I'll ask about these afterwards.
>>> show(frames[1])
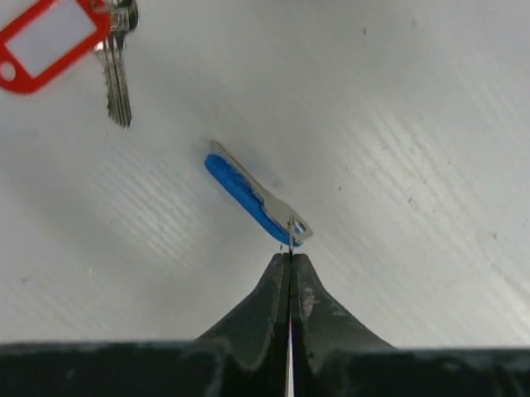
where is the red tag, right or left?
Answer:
Left
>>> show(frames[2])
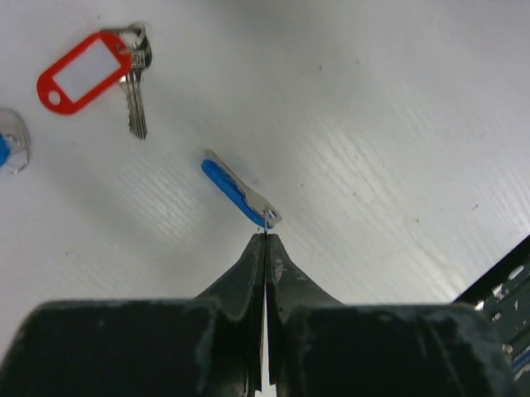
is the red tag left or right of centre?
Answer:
Left
